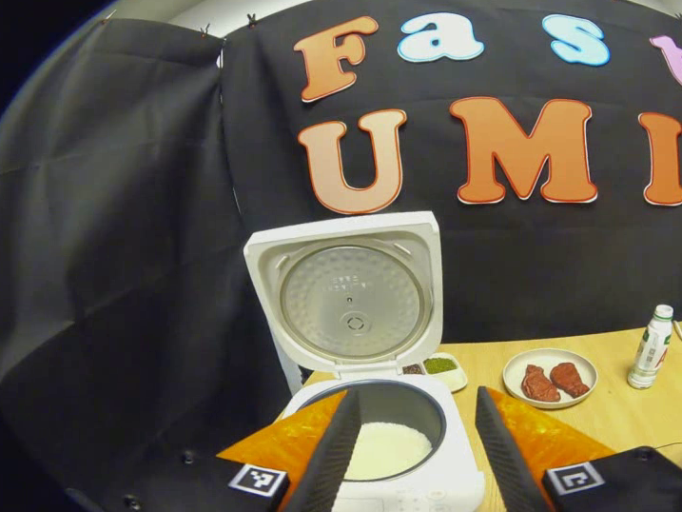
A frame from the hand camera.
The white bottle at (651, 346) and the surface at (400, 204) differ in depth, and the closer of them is the white bottle at (651, 346).
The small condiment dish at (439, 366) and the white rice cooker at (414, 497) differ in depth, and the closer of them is the white rice cooker.
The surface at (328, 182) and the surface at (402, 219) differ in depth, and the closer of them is the surface at (402, 219).
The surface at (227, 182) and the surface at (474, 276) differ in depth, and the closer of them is the surface at (474, 276).
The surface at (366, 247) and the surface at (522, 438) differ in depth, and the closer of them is the surface at (522, 438).
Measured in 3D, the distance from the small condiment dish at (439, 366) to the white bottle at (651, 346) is 0.46 metres.
